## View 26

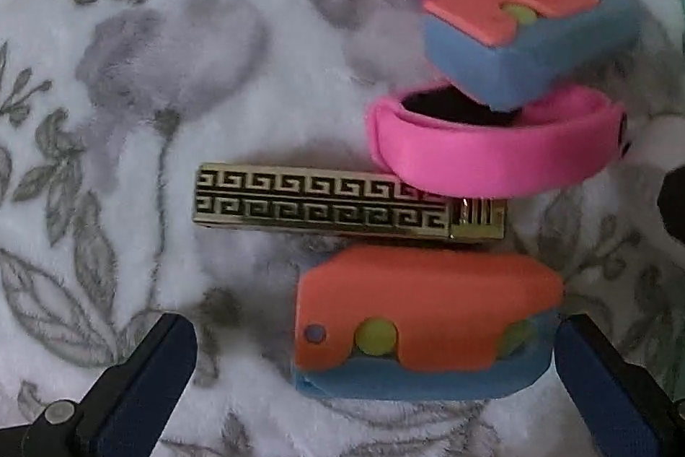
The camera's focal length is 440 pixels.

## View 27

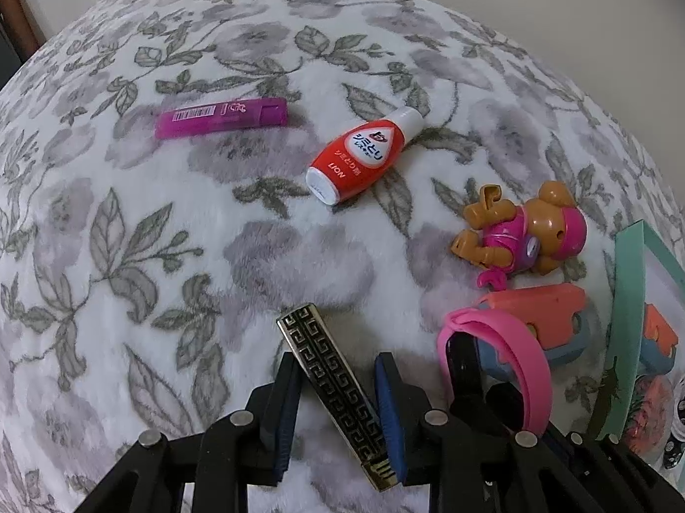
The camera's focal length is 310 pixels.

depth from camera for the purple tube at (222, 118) About 0.145 meters.
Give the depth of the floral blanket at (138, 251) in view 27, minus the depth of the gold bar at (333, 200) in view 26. 0.024 meters.
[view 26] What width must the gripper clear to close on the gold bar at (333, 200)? About 0.016 meters.
